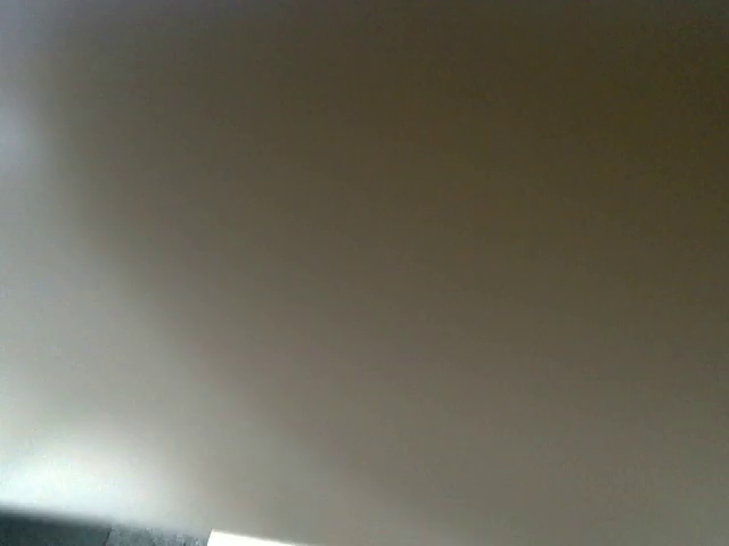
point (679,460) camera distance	2 centimeters
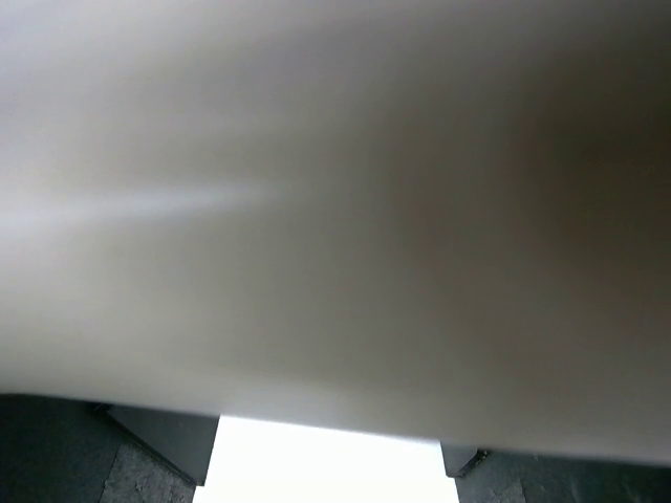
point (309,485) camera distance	22 centimeters
